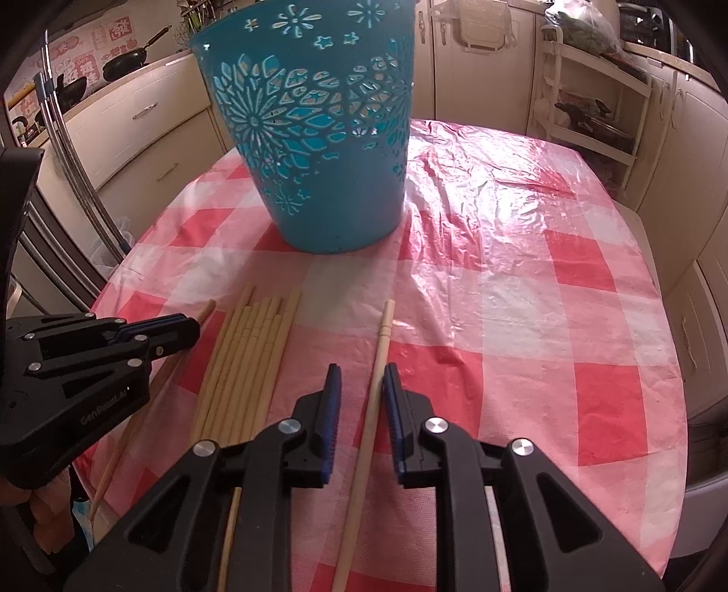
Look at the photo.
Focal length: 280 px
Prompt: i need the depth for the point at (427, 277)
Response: Somewhere near 164 mm.

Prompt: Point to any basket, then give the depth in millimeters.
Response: (341, 190), 143 mm

